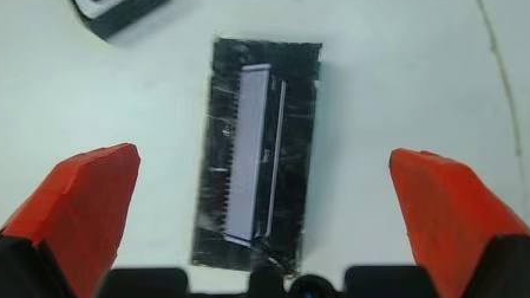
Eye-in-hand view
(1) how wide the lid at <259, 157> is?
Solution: 2.2 inches.
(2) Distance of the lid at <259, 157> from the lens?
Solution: 6.9 inches.
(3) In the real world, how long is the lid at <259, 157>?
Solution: 4.5 inches.
